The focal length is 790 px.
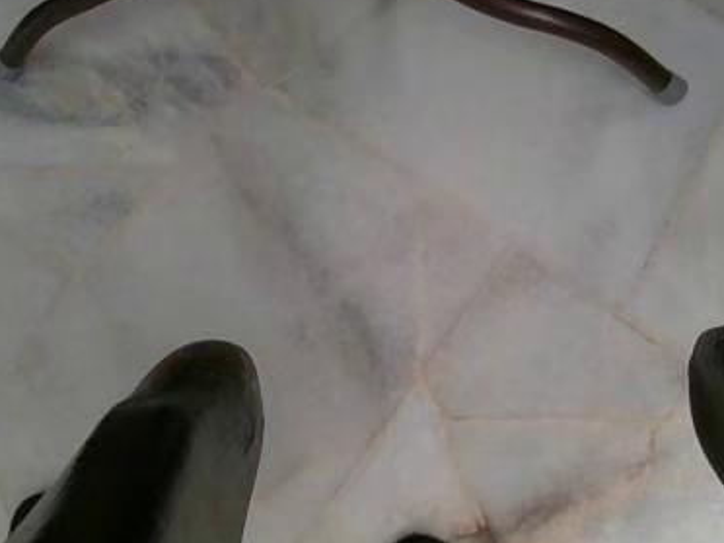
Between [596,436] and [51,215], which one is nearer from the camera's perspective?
[596,436]

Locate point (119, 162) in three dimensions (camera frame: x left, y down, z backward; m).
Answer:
(0.227, -0.101, -0.752)

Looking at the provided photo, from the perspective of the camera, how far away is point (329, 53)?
0.762 meters

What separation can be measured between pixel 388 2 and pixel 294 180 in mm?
200

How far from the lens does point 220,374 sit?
100 millimetres

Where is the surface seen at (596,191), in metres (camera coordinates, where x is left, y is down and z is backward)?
(-0.211, -0.071, -0.699)

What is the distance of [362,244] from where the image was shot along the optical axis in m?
0.709

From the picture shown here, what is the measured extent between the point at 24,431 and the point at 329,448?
268mm

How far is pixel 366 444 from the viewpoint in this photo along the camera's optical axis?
2.166 feet

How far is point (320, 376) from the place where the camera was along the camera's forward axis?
68.0cm

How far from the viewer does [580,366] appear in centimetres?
65.8

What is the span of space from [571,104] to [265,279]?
0.323 metres

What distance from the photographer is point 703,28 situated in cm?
73.4

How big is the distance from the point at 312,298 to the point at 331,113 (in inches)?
7.04

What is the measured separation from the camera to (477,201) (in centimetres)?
70.8

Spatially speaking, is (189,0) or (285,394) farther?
(189,0)

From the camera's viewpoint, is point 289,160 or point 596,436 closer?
point 596,436

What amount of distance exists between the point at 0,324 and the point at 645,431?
572mm

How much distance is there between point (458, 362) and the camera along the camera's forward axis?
670 mm

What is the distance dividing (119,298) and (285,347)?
0.158 m

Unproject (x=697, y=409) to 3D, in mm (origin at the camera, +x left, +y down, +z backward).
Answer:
(-46, 19, -105)
